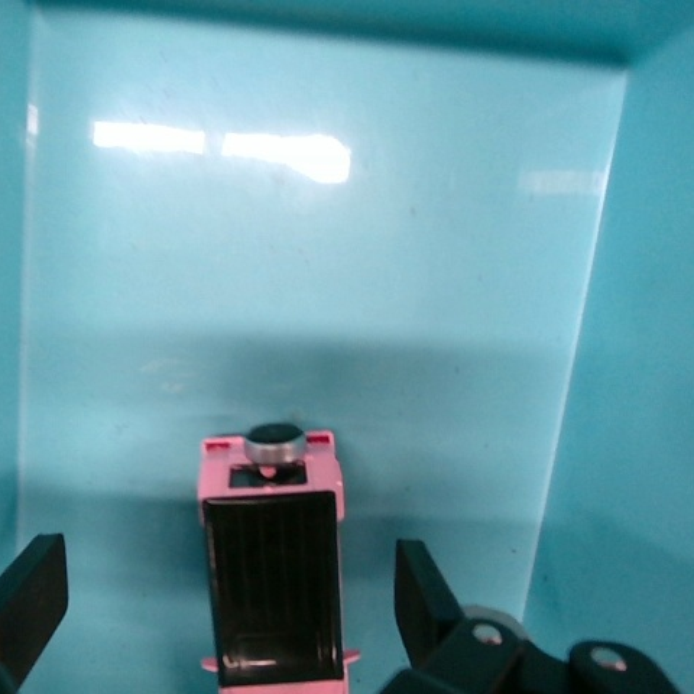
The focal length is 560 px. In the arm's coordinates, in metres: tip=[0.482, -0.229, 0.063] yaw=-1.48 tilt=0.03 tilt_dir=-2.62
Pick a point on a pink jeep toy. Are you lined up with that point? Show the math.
Pink jeep toy: pixel (272, 573)
Going straight down, the gripper lands at: (237, 530)
Error right in the picture: about 0.012 m
Error up in the picture: about -0.015 m
Picture right, in the arm's axes = (cos(yaw), sin(yaw)) = (cos(-1.48), sin(-1.48)) = (0.091, -0.996)
Picture up, in the arm's axes = (-sin(yaw), cos(yaw)) = (0.996, 0.091)
Move = error right * picture right + error up * picture up = 0.012 * (0.091, -0.996) + (-0.015) * (0.996, 0.091) = (-0.014, -0.013) m
Goal = tip + move = (0.482, -0.229) + (-0.014, -0.013) = (0.468, -0.242) m
Length of the move = sqrt((-0.014)^2 + (-0.013)^2) = 0.019 m
Lined up (within 0.02 m)? 0.019 < 0.02, so yes
